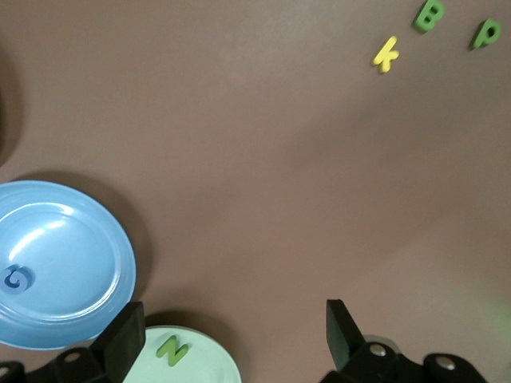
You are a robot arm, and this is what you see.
If the gripper pushed the green letter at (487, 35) sideways away from itself, which way would the green letter slide, right or left, from the camera's view?
1. right
2. left
=> 1
If you stood opposite the camera facing the lens, which side is the green letter on, left or right?
1. right
2. left
=> 2
Poking the blue plate at (68, 258) so it moves toward the image's vertical centre line: left or right side?
1. right
2. left
=> 2
